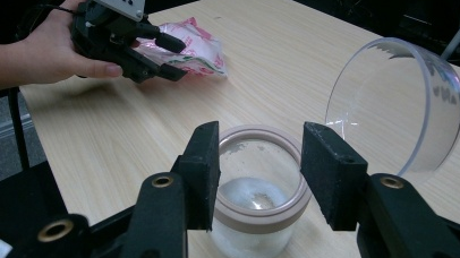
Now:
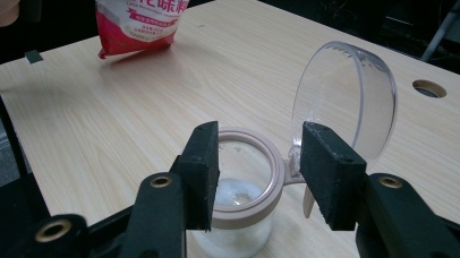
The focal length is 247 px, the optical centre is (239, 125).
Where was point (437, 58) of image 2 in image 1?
[456, 59]
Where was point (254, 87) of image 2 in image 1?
[272, 83]
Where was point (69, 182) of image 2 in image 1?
[84, 173]
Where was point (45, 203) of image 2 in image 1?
[60, 192]
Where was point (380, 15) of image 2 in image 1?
[397, 13]
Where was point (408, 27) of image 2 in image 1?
[426, 26]
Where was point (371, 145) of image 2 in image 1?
[429, 155]
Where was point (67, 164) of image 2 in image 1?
[82, 155]
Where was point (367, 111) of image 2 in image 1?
[430, 118]
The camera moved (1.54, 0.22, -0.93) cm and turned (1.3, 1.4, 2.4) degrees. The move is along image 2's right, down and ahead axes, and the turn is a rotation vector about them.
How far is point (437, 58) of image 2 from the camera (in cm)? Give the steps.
Same point in image 1: (456, 59)
Lens distortion: small
Corrected for the turn = (456, 59) rotated by (-1.3, -1.4, -2.4) degrees = (442, 58)
Parallax in x = 442 - 437 = 5 px, too small to triangulate
Depth ≈ 153.8 cm
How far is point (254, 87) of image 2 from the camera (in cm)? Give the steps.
Same point in image 1: (272, 83)
Lens distortion: small
Corrected for the turn = (272, 83) rotated by (-1.3, -1.4, -2.4) degrees = (264, 88)
Parallax in x = 264 - 254 = 10 px
Pixels from centre = 264 - 239 = 25 px
Depth = (focal length * move right - pixels from centre * move ahead) / parallax = (247 * 1.54 - 25 * (-0.93)) / 10 = (380.38 - (-23.25)) / 10 = 403.63 / 10 = 40.4 cm
